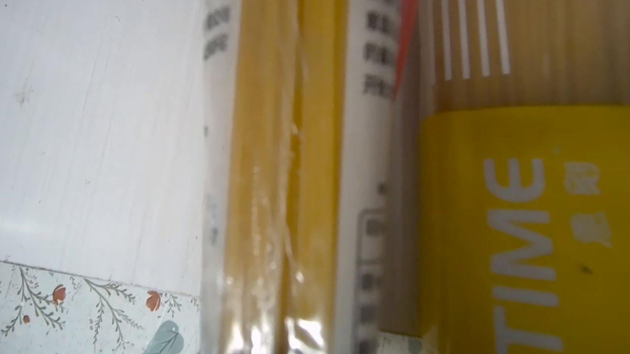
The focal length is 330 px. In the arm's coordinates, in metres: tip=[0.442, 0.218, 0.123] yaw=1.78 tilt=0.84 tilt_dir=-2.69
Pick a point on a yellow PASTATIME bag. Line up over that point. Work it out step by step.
Yellow PASTATIME bag: pixel (547, 204)
Spot straight below the gripper: (292, 315)
Error right in the picture ≈ 0.077 m
Error up in the picture ≈ 0.030 m
Picture right, in the arm's axes = (cos(yaw), sin(yaw)) = (cos(1.78), sin(1.78)) = (-0.208, 0.978)
Picture up, in the arm's axes = (-sin(yaw), cos(yaw)) = (-0.978, -0.208)
Move = error right × picture right + error up × picture up = 0.077 × (-0.208, 0.978) + 0.030 × (-0.978, -0.208) = (-0.045, 0.069) m
New position = tip + move = (0.442, 0.218) + (-0.045, 0.069) = (0.397, 0.287) m
Distance to move = √((-0.045)² + 0.069²) = 0.082 m
Lined up already (within 0.02 m)? 0.082 ≥ 0.02, so no
